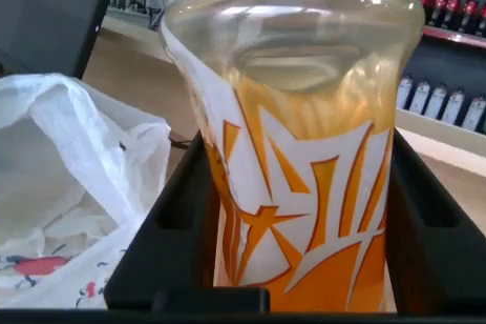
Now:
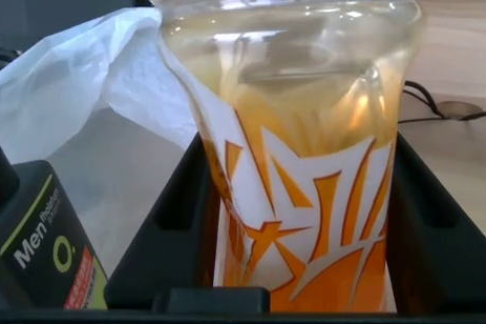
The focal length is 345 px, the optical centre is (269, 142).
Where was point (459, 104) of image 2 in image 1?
hidden
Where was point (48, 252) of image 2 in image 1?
out of view
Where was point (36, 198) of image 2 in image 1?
out of view
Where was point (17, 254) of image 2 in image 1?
out of view
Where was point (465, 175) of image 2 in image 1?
hidden
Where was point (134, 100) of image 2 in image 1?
[43, 120]
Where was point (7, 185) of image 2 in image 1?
out of view
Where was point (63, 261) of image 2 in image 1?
out of view
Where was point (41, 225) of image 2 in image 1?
out of view
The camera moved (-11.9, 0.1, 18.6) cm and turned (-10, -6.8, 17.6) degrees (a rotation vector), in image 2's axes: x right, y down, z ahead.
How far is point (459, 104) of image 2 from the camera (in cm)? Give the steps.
Same point in image 1: hidden, so can't triangulate
Depth ≈ 35.9 cm
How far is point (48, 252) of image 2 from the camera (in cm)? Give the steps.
Same point in image 1: out of view, so can't triangulate
Depth ≈ 13.6 cm
